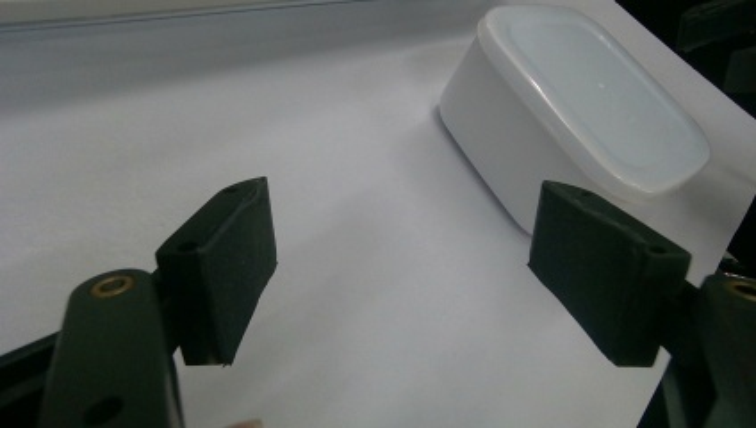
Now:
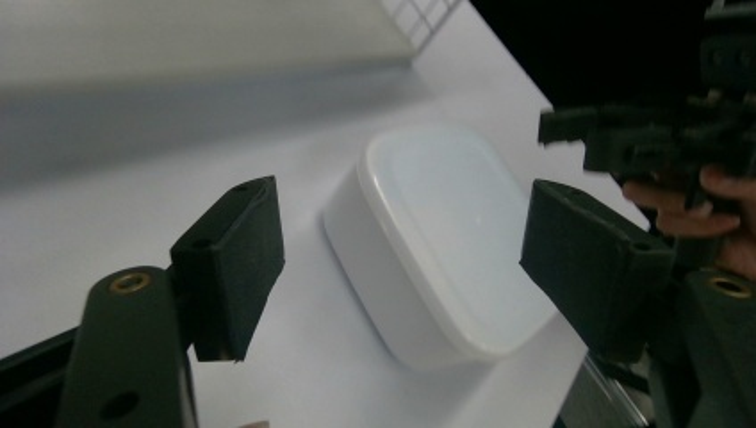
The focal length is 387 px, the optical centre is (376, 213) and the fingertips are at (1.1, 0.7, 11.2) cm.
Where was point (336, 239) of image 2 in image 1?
[454, 125]
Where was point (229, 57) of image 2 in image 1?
out of view
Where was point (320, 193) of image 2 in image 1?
[432, 89]
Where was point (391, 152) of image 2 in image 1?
[510, 21]
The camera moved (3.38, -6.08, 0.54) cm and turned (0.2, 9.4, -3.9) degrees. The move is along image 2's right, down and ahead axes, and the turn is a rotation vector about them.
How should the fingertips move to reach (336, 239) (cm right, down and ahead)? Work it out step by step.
In image 1: (454, 125)
Lens distortion: small
Corrected for the turn = (454, 125) rotated by (-0.2, -9.4, 3.9) degrees = (395, 131)
Shift in y = 131 - 239 = -108 px
Pixels from centre = 131 - 213 = -82 px
Depth = (focal length * move down - pixels from centre * move ahead) / shift = (387 * (-6.08) - (-82) * 0.54) / (-108) = (-2352.96 - (-44.28)) / (-108) = -2308.68 / (-108) = 21.4 cm
Right of the camera = (x - centre x) * depth / focal length = (336 - 376) * 21.4 / 387 = -2.2 cm
Down from the camera = (y - centre y) * depth / focal length = (239 - 213) * 21.4 / 387 = 1.4 cm
From the fingertips = (right, down, depth) - fingertips = (-2.2, 1.4, 21.4) - (1.1, 0.7, 11.2) = (-3.3, 0.7, 10.2) cm
Would closing now pinch that exact spot? no
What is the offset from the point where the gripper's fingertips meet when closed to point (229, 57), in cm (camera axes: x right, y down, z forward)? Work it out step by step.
In image 1: out of view, so can't triangulate
Estimated depth: about 23.2 cm
Right of the camera = (x - centre x) * depth / focal length = (229 - 376) * 23.2 / 387 = -8.8 cm
Down from the camera = (y - centre y) * depth / focal length = (57 - 213) * 23.2 / 387 = -9.4 cm
From the fingertips = (right, down, depth) - fingertips = (-8.8, -9.4, 23.2) - (1.1, 0.7, 11.2) = (-9.9, -10.1, 12.0) cm
Would closing now pinch that exact spot? no
